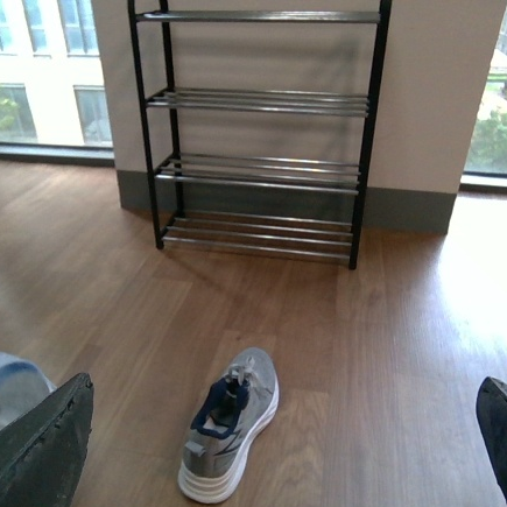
[request] which way does the shoe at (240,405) move in the image to get to the rack at (284,236), up or down?
[reply] up
[request] For the shoe to reach the rack at (284,236), which depth direction relative to the camera is needed: farther or closer?
[reply] farther
